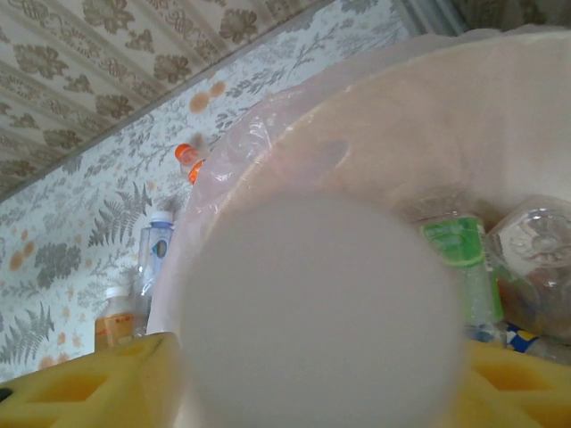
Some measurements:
Pick the nearer of the green label at (x=459, y=259) and the pale pink bin at (x=428, y=117). Return JSON.
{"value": "pale pink bin"}
Report the depth value at point (x=180, y=44). I need it in centimeters. Return JSON.
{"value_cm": 57.5}
what depth is point (x=245, y=323) at
I need it in centimeters. Return JSON.
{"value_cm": 8.1}
